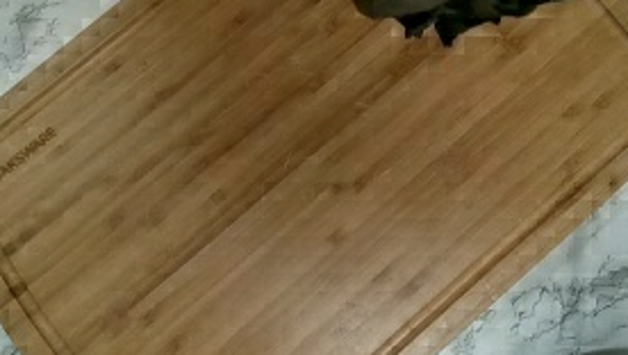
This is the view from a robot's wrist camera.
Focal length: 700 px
How far is the bare board @ x=265, y=233 from where the picture was taken?
[A] 0.27 m [B] 0.42 m [C] 0.66 m
Answer: B
How far is the point at x=556, y=178 from where the picture was taken?
[A] 0.42 m [B] 0.26 m
Answer: A
How far is the point at x=96, y=244 from where the picture was taken?
[A] 0.43 m [B] 0.29 m [C] 0.63 m
Answer: A
How far is the point at x=346, y=85 from where the picture was taken?
[A] 0.27 m [B] 0.44 m
Answer: B
How far is the point at x=522, y=265 from where the picture was taken?
[A] 0.24 m [B] 0.42 m
Answer: B
How far is the point at x=98, y=292 from where the picture was taken?
[A] 0.65 m [B] 1.00 m [C] 0.42 m
Answer: C
So how far away from us is the point at x=346, y=87 in this picture?
[A] 0.20 m [B] 0.29 m [C] 0.65 m [D] 0.44 m
Answer: D
Depth estimate for the point at x=483, y=55, please.
[A] 0.68 m [B] 1.04 m [C] 1.61 m [D] 0.44 m
Answer: D
